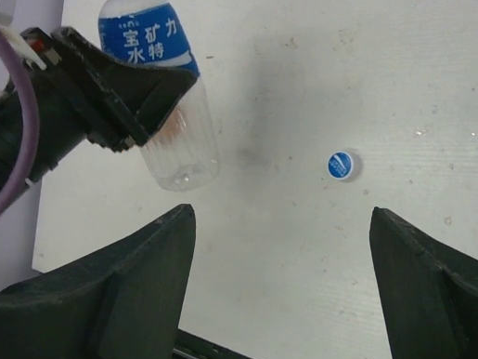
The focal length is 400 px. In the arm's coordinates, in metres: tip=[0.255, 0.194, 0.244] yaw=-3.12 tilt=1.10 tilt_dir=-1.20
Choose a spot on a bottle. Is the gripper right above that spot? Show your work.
Bottle: at (140, 30)
Where the gripper would land: (439, 210)
Error right in the image: about -0.182 m
Error up in the image: about 0.143 m
Image right, in the arm's axes = (cos(yaw), sin(yaw)) = (cos(-3.12), sin(-3.12)) = (-1.000, -0.022)
Image up, in the arm's axes = (-sin(yaw), cos(yaw)) = (0.022, -1.000)
Move = error right * image right + error up * image up = -0.182 * (-1.000, -0.022) + 0.143 * (0.022, -1.000) = (0.185, -0.139) m
Target = tip + move = (0.255, 0.194) + (0.185, -0.139) = (0.440, 0.055) m
Distance to move = sqrt(0.185^2 + (-0.139)^2) = 0.231 m
Lined up (within 0.02 m)? 0.231 >= 0.02, so no
